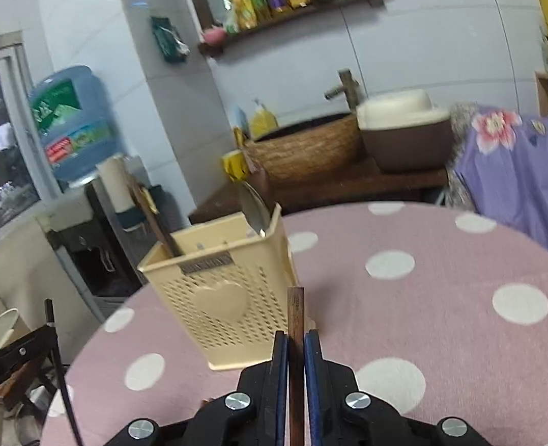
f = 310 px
Point to a brown wooden chopstick. If something is missing from the image, reply "null". -> (x=296, y=319)
Find the distance between point (x=443, y=440) and the camera. -> Somewhere near 53 mm.
